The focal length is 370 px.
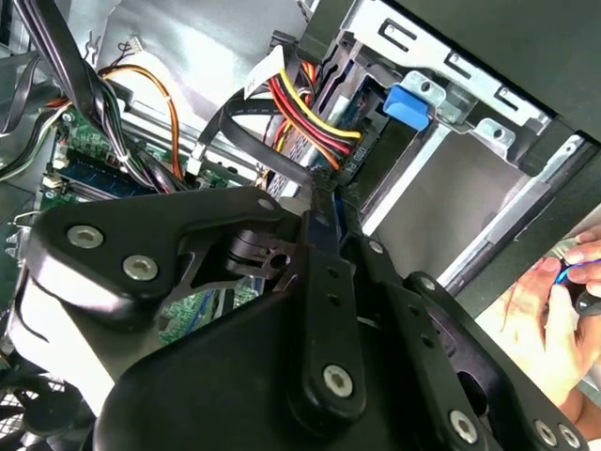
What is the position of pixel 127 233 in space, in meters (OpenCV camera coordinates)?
(-0.035, 0.002, 0.075)

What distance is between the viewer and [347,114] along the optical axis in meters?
0.149

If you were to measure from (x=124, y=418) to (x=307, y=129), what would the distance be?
12.1 centimetres

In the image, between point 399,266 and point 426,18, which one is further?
point 399,266

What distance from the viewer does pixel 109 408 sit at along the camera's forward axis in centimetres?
5.3

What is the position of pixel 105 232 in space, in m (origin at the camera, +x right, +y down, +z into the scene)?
(-0.038, 0.002, 0.073)

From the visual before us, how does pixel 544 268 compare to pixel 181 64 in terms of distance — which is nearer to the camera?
pixel 181 64

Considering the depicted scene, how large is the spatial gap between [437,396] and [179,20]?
0.911ft

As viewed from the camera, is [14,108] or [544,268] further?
[544,268]

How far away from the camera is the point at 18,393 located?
319 mm

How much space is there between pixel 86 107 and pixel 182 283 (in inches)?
5.75

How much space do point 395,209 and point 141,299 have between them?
238mm

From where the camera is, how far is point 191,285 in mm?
99

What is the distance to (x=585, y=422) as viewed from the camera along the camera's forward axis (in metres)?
0.545

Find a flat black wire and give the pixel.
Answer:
[254, 145]

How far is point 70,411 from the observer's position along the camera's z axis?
313 millimetres

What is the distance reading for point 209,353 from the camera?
65 millimetres

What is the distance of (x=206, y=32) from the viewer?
261 millimetres
